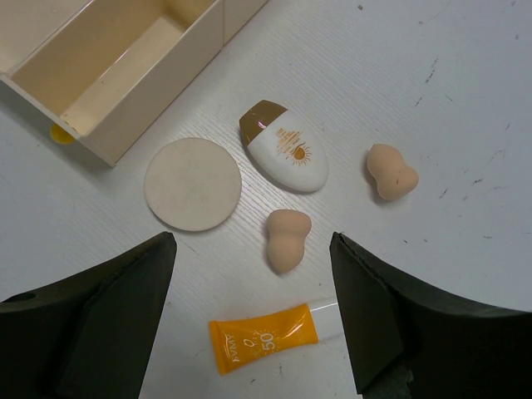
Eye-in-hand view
Question: Please give distance of the round cream puff at [193, 184] from the orange tube at [262, 344]. Use inches. A rough figure will do. Reply in plain English.
Answer: Straight-line distance, the round cream puff to the orange tube: 6 in.

Question: Does the outer peach sponge measure wider than 2.9 in across? (Y/N)
Answer: N

Question: Tell me the distance from the viewpoint to the outer peach sponge. Use inches. A rough figure will do. Use a full sentence.
Answer: The distance between the camera and the outer peach sponge comes out to 12 in.

Question: Estimate the actual length of the outer peach sponge. Use inches. A rough figure will do. Use a full sentence.
Answer: In the real world, the longest dimension of the outer peach sponge is about 2 in.

Question: Give me the range from the camera to the round cream puff. Use inches. A rough figure will do. Use a full sentence.
Answer: Along the camera's viewing axis, the round cream puff is 12 in out.

